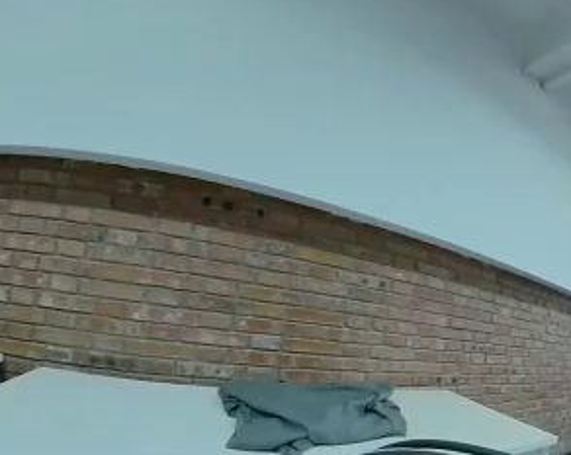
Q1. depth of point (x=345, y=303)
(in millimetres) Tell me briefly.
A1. The photo places point (x=345, y=303) at a depth of 1140 millimetres.

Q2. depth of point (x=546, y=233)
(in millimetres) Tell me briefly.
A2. The photo places point (x=546, y=233) at a depth of 1290 millimetres.

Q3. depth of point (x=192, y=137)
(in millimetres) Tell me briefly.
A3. The photo places point (x=192, y=137) at a depth of 1035 millimetres.

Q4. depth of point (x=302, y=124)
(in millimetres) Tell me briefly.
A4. The photo places point (x=302, y=124) at a depth of 1114 millimetres.

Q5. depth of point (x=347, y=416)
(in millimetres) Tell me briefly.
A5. The photo places point (x=347, y=416) at a depth of 632 millimetres.

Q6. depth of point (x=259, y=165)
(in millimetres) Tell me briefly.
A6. The photo places point (x=259, y=165) at a depth of 1052 millimetres.

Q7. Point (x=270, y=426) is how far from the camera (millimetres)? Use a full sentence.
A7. The distance from the camera to point (x=270, y=426) comes out to 576 millimetres.

